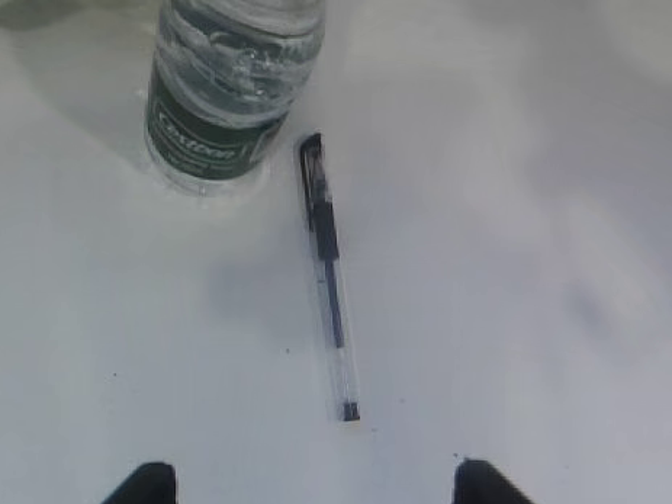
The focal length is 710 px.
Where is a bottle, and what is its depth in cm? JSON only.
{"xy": [222, 80], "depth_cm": 26.3}
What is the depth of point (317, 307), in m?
0.364
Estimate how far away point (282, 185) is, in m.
0.372
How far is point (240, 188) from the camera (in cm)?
36.6
